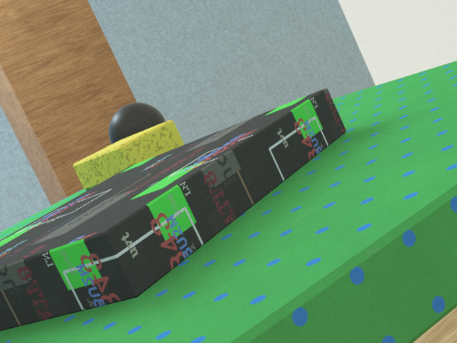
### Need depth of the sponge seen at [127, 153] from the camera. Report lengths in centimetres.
67.1

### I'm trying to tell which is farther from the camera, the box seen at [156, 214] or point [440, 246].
box seen at [156, 214]

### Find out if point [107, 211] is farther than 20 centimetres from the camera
Yes.

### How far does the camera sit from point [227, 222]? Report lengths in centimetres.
32.1

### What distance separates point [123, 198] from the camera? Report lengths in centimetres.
34.4

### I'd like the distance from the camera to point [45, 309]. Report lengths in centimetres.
30.3

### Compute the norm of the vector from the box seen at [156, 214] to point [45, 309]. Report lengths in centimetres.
5.9

